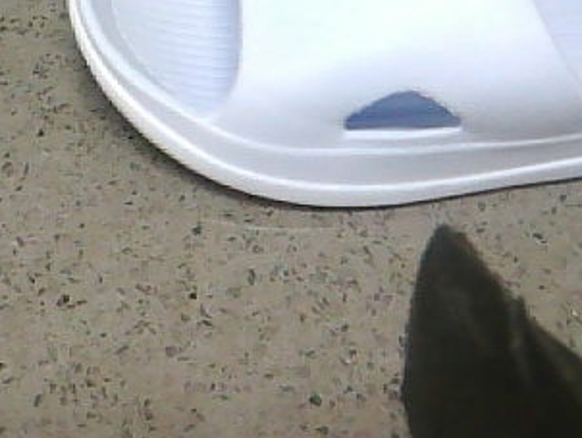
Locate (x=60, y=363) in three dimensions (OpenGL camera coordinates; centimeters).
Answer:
(-5.7, -3.6, -23.7)

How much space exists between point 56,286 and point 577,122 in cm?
14.4

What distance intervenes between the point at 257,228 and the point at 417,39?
0.067 metres

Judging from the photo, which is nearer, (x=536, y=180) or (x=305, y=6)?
(x=305, y=6)

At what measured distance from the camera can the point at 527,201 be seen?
0.920 ft

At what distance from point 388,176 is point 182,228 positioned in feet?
0.191

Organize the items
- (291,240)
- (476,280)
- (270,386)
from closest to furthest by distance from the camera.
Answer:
(476,280) → (270,386) → (291,240)

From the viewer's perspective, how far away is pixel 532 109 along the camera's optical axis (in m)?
0.253

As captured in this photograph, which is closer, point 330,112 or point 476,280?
point 476,280

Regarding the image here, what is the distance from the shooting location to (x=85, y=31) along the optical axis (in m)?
0.261

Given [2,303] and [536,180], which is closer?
[2,303]

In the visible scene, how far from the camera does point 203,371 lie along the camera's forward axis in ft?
0.790

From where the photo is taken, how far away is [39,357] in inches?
9.32

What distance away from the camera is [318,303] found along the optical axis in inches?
10.04

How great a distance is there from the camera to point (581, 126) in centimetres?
26.1

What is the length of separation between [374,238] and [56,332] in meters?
0.090

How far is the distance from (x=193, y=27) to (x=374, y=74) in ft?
0.200

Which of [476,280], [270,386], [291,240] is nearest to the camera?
[476,280]

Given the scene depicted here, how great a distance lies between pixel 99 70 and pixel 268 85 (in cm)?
4.9

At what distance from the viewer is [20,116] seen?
0.898 ft

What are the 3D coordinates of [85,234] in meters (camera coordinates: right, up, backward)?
(-0.056, -0.004, -0.256)

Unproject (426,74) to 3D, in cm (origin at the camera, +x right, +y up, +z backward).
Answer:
(3.5, 3.7, -24.6)

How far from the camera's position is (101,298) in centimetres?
24.7
